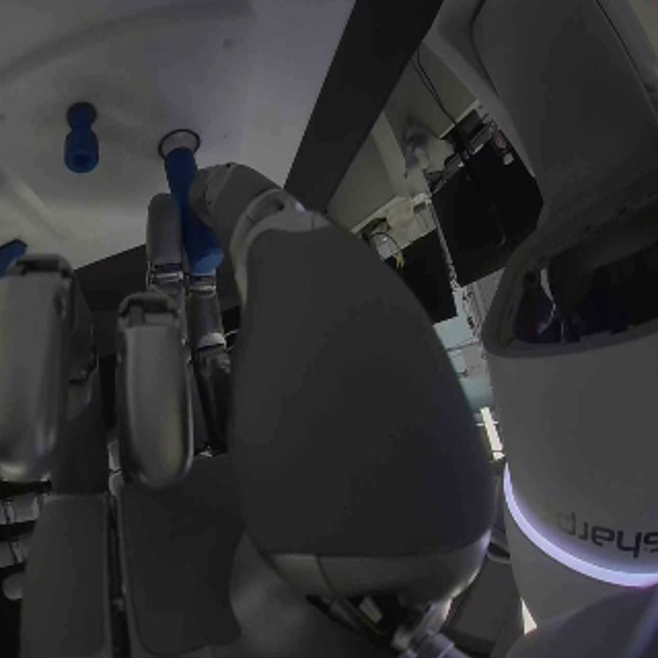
- From where this photo was taken, how far away is the short peg at pixel (x=81, y=138)? In millimeters, please. Number only.
= 60
- How far is the spot at pixel (x=426, y=167) from where the picture was taken? In millimeters, please. Number only.
= 1016
- What depth would a depth sensor at the camera report for the spot at pixel (x=383, y=221)? In millimeters, please. Number only.
= 1368
- Of the spot at pixel (x=52, y=85) and the spot at pixel (x=147, y=186), which lies nearer to the camera?
= spot at pixel (x=52, y=85)
- How far is the spot at pixel (x=23, y=243) from where the picture was taken? In millimeters, please. Number only.
= 91
